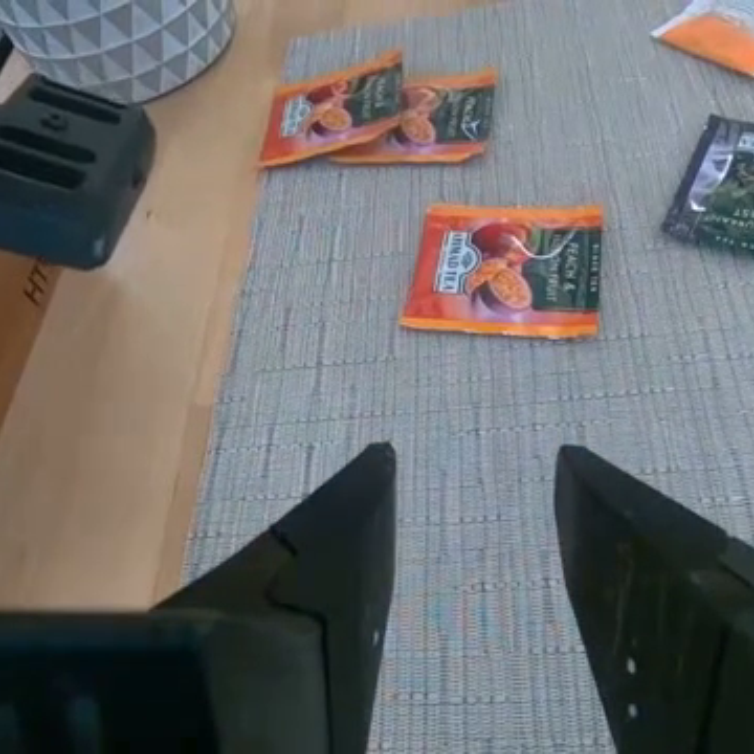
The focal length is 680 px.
<question>Would the hand remain short of the orange sachet at (334, 112) following a 40 cm forward move along its axis?
(A) No
(B) Yes</question>
<answer>A</answer>
<question>Before grasping the orange sachet at (334, 112), should you move the gripper right?
(A) Yes
(B) No</question>
<answer>B</answer>
<question>Determine the vertical component, in the gripper camera image, of the orange sachet at (334, 112)'s offset from the gripper's pointing line.
(A) down by 6 cm
(B) up by 6 cm</question>
<answer>B</answer>
